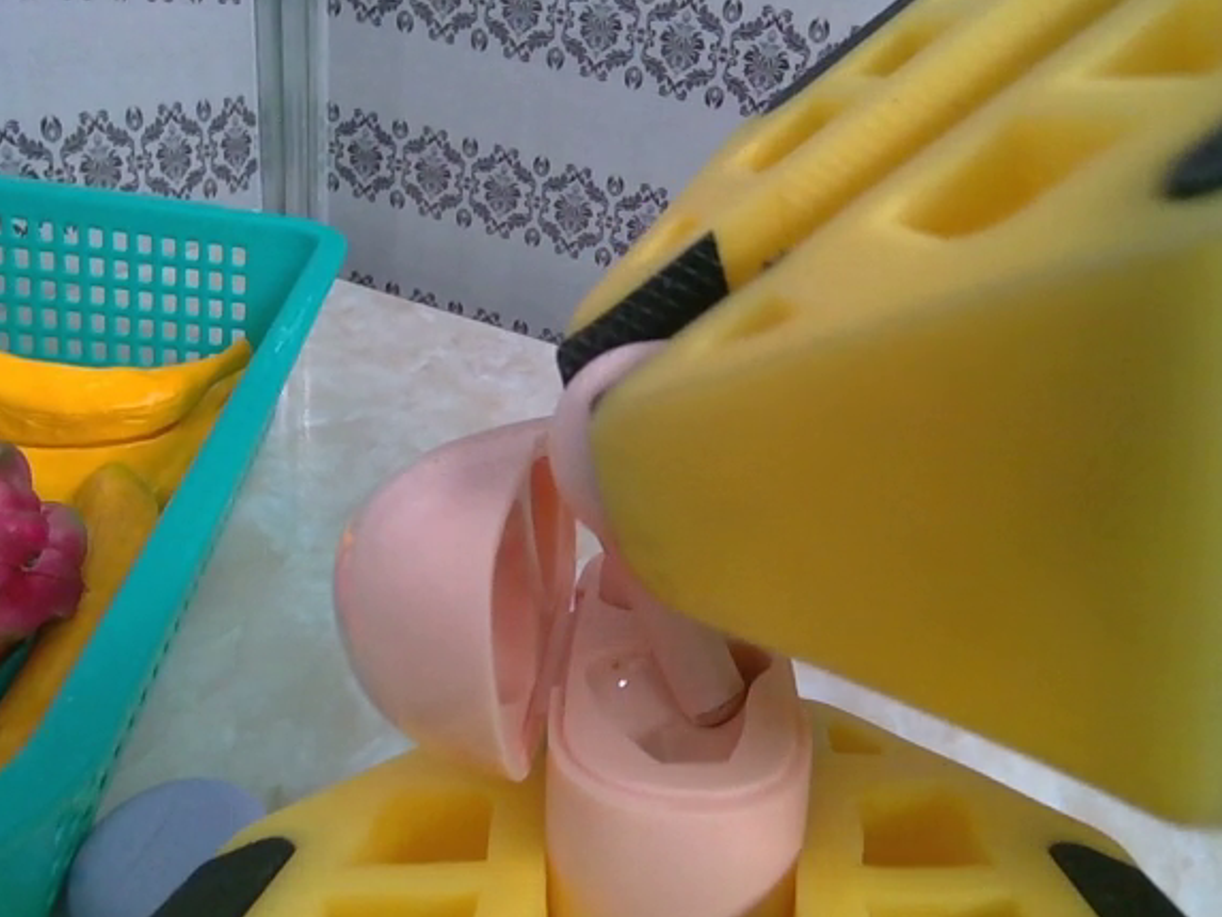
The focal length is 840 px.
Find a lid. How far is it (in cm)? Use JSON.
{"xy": [455, 566], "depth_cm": 6.3}
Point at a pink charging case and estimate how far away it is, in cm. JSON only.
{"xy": [474, 651], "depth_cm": 6.4}
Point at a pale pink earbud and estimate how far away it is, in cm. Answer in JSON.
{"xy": [692, 653], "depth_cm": 6.7}
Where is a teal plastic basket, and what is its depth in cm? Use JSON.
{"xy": [109, 278], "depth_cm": 40.1}
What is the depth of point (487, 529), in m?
0.06
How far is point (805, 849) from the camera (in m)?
0.07
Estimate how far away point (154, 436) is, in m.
0.35
